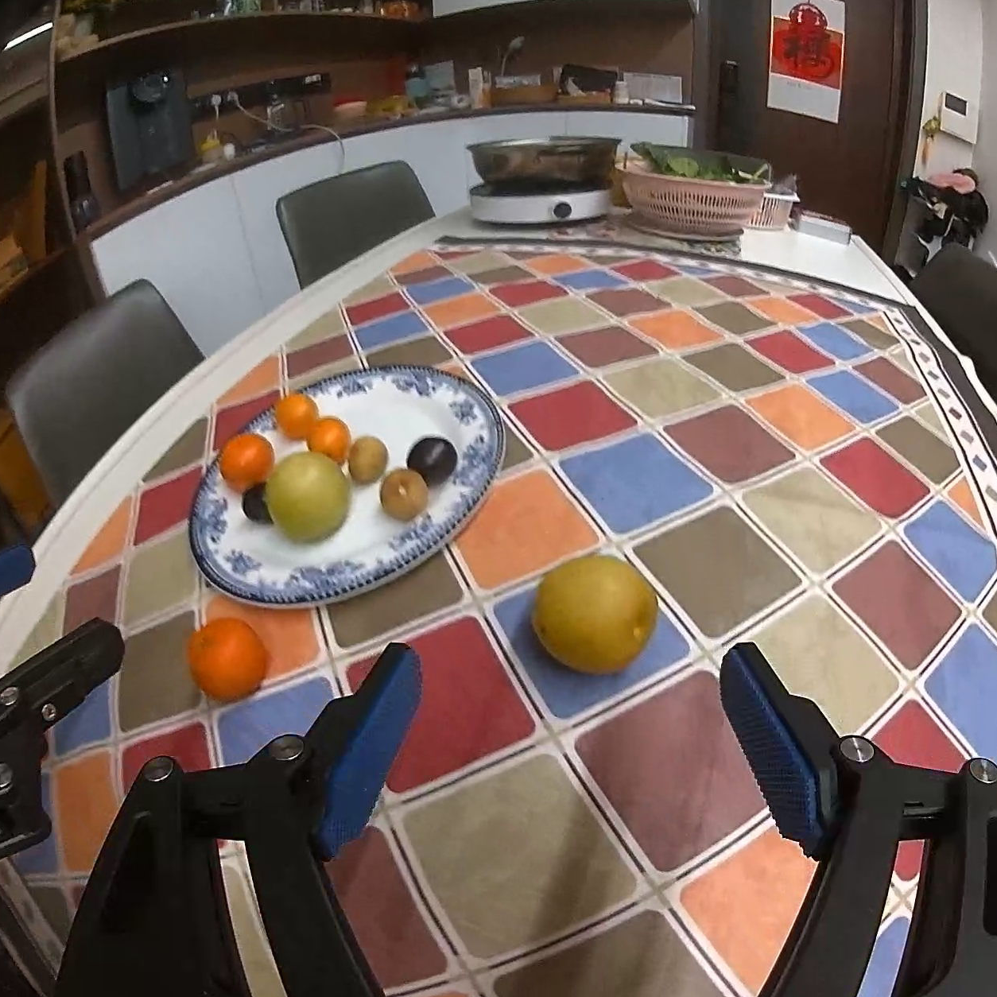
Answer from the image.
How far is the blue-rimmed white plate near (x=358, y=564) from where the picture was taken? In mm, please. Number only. 230
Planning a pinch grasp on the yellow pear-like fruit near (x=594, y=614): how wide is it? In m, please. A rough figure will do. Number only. 0.05
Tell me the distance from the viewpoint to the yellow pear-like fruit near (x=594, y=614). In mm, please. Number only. 178
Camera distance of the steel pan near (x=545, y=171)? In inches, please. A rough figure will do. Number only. 24
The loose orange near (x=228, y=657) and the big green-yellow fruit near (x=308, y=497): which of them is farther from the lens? big green-yellow fruit
